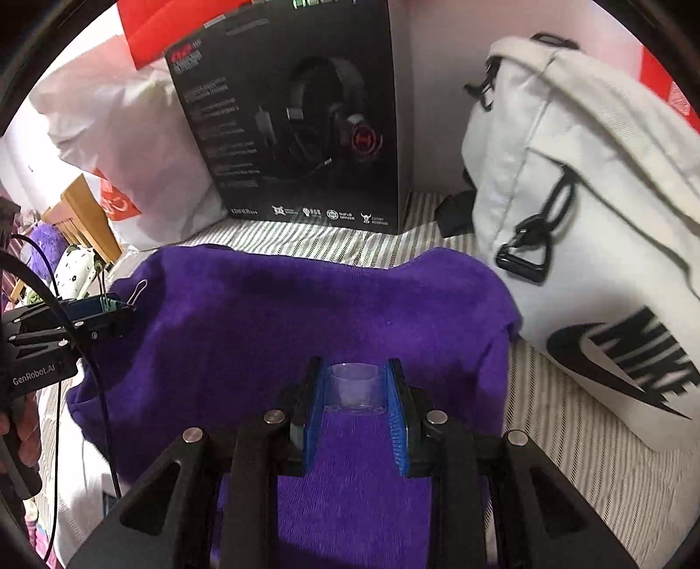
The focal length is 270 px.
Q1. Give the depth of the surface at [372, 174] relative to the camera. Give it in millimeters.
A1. 206 millimeters

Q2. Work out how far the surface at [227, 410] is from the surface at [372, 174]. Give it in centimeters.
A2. 21.5 centimeters

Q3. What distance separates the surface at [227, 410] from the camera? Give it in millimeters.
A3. 164 millimeters

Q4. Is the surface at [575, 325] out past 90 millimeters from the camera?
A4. Yes

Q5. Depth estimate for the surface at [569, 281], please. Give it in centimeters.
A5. 11.1 centimeters

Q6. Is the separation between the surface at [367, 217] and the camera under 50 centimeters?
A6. Yes

